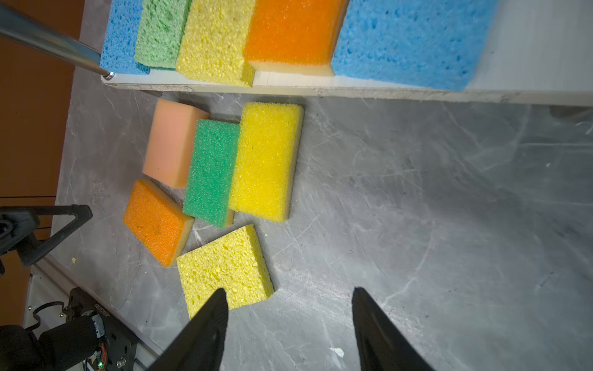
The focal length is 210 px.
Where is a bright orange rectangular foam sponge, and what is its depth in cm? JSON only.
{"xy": [155, 219], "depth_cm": 29.0}
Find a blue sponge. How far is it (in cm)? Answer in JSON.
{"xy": [404, 41], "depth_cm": 12.0}
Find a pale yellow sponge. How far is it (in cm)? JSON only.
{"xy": [227, 264], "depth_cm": 24.0}
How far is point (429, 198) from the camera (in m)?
0.18
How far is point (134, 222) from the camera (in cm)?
30.8
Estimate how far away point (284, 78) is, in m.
0.17
